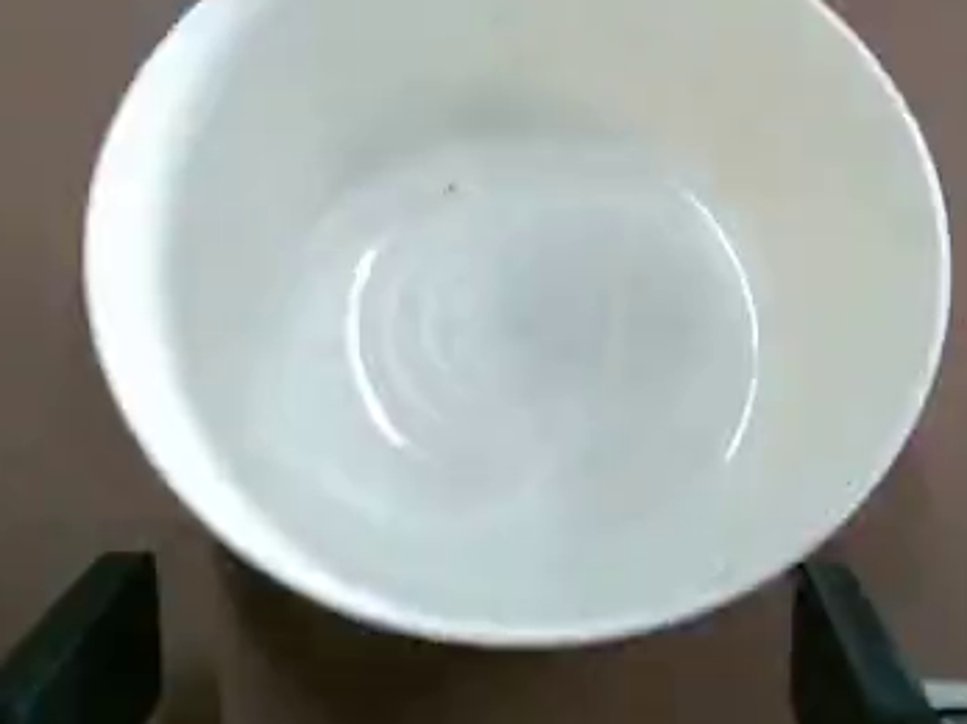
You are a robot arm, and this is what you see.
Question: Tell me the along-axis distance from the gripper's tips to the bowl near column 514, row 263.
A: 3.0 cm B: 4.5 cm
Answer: B: 4.5 cm

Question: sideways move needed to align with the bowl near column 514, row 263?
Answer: Right: 0.3 cm.

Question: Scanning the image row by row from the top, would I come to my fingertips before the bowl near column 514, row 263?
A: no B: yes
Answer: A: no

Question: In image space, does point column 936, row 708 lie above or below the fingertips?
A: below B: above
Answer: A: below

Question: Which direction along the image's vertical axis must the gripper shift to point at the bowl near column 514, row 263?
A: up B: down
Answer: A: up

